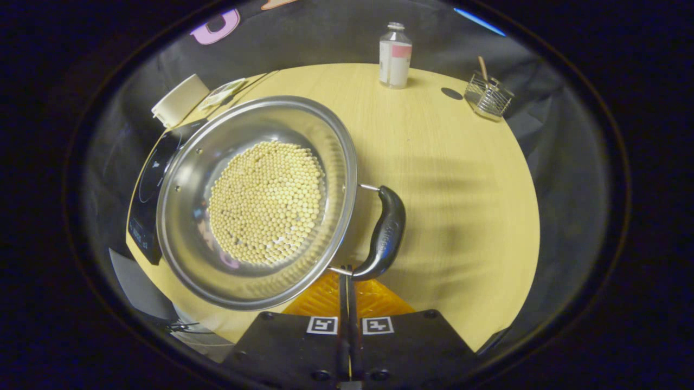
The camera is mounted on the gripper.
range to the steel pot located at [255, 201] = 213 mm
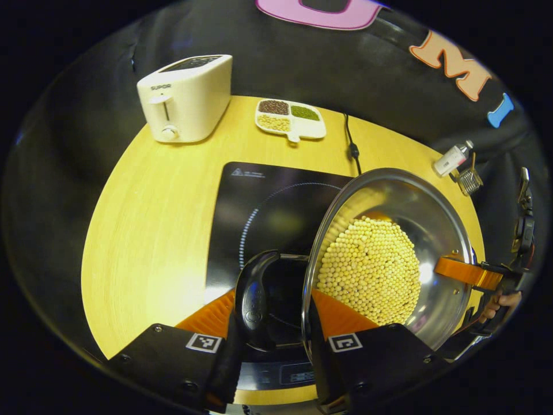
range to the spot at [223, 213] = 199 mm
